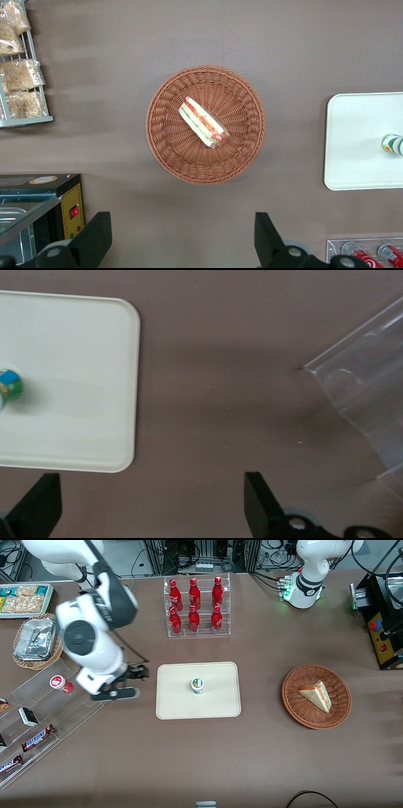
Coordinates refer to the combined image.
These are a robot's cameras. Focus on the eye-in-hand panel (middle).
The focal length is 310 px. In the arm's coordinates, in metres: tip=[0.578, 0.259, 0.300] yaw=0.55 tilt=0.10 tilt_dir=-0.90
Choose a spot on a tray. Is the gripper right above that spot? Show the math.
Tray: at (73, 423)
Where the gripper would land: (165, 354)
Offset right in the image ≈ -0.144 m
Offset up in the image ≈ -0.104 m
Image right, in the arm's axes = (cos(yaw), sin(yaw)) = (cos(0.55), sin(0.55)) = (0.853, 0.523)
Image up, in the arm's axes = (-sin(yaw), cos(yaw)) = (-0.523, 0.853)
Move = offset right * image right + offset up * image up = -0.144 * (0.853, 0.523) + (-0.104) * (-0.523, 0.853) = (-0.068, -0.164) m
Target = tip + move = (0.578, 0.259) + (-0.068, -0.164) = (0.510, 0.095) m
Length of the move = sqrt((-0.068)^2 + (-0.164)^2) = 0.178 m
Lined up (within 0.02 m)? 0.178 >= 0.02, so no
